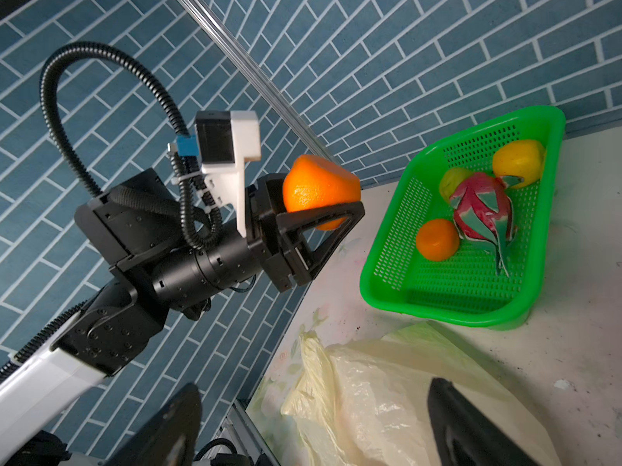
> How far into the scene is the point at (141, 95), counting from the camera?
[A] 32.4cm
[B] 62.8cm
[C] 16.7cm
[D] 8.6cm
[B]
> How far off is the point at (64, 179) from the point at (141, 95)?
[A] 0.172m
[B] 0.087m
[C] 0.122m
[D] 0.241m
[D]
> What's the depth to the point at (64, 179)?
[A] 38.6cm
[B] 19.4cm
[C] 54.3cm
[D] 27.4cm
[C]
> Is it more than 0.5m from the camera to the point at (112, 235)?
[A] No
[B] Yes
[A]
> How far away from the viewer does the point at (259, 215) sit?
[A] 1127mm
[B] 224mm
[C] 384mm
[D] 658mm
[B]
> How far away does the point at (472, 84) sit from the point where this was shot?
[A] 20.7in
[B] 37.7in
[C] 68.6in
[A]
